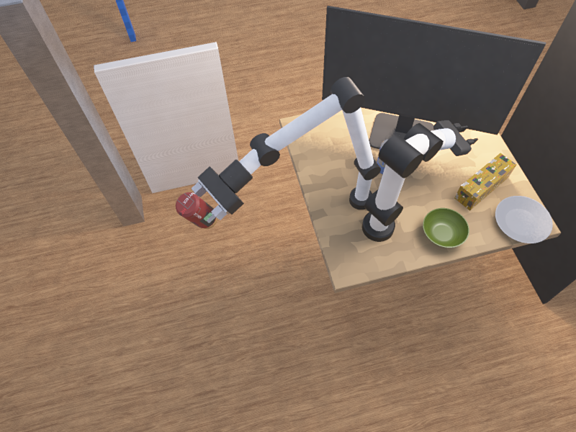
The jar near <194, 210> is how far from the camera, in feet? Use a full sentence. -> The distance between the camera and the jar near <194, 210> comes out to 4 ft.
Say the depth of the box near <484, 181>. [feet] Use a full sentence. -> Seen from the camera, the box near <484, 181> lies at a depth of 5 ft.
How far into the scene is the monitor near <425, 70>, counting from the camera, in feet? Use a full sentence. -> The monitor near <425, 70> lies at roughly 5 ft from the camera.
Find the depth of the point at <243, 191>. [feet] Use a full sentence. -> The camera sees the point at <243, 191> at a depth of 9 ft.
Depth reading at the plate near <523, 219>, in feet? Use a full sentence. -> The range from the camera to the plate near <523, 219> is 5 ft.
